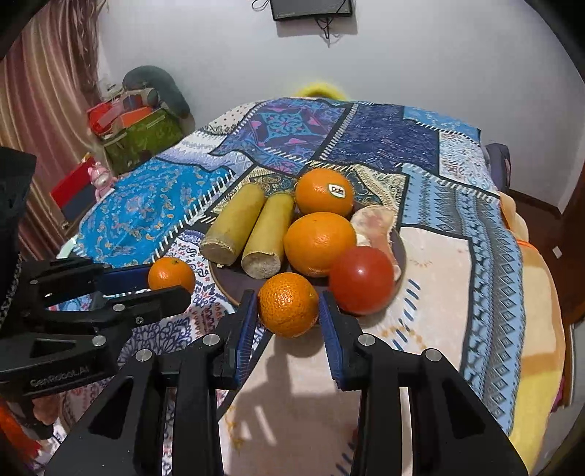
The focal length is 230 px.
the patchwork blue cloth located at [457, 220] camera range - 9in
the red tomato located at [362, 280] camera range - 6in
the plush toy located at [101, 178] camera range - 27in
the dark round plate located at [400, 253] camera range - 8in
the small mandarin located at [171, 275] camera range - 5in
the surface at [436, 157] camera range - 13in
